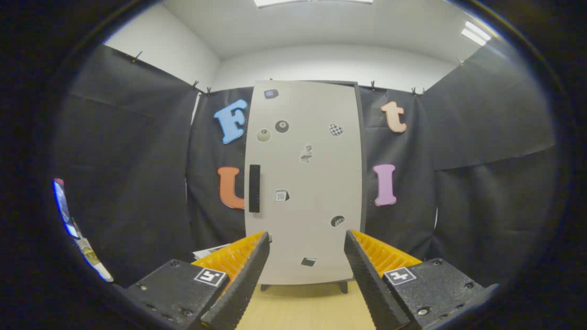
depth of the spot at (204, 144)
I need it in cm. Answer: 110.1 cm
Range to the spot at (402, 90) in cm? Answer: 104.5 cm
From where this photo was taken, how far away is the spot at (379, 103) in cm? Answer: 106.9 cm
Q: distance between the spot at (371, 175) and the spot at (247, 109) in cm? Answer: 95.9 cm
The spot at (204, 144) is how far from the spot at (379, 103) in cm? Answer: 128.8 cm
